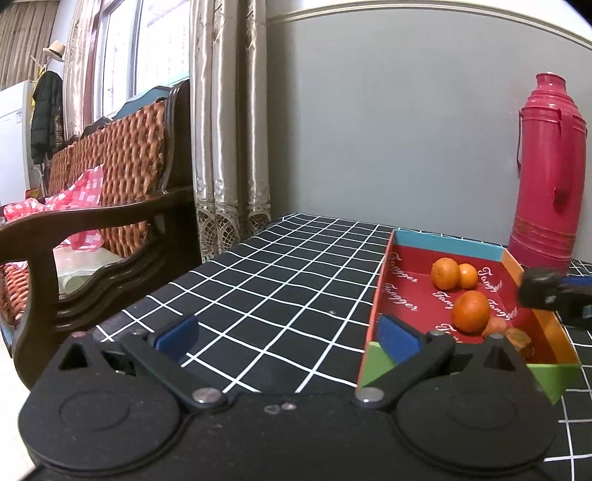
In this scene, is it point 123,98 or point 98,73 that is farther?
point 98,73

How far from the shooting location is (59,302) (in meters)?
0.437

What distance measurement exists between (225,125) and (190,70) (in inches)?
8.65

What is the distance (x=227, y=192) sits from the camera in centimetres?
59.5

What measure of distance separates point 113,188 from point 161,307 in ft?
2.392

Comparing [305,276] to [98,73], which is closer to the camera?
[305,276]

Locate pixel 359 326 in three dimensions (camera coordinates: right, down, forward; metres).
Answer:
(0.066, 0.072, 0.251)

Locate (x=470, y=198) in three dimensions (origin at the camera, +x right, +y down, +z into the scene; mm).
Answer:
(382, -111, 486)

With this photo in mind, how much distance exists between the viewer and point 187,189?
0.670 meters

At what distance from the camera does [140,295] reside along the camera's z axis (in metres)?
0.610

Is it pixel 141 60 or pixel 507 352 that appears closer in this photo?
pixel 507 352

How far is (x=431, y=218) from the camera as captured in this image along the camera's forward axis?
0.545m

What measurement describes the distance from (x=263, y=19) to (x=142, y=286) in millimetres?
731

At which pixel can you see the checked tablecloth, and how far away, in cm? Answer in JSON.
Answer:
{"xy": [259, 296], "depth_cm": 31.0}

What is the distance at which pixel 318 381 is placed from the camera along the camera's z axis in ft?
0.629

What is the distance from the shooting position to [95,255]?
68.4 centimetres

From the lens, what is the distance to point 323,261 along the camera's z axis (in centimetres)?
40.1

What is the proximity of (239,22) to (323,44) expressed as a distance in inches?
8.35
